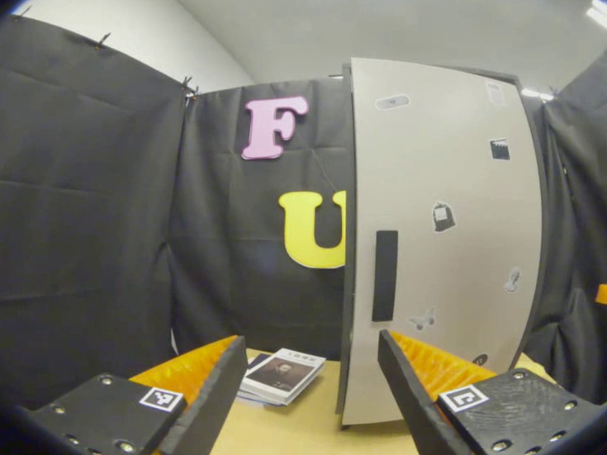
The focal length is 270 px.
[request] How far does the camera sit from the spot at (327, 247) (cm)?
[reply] 100.8cm
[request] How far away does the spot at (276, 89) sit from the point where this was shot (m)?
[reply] 1.124m
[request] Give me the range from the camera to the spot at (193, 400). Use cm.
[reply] 7.5cm
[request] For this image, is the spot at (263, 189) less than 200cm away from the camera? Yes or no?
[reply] yes
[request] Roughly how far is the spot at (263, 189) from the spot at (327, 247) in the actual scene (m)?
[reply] 0.378m
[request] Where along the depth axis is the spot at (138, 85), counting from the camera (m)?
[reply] 0.933m
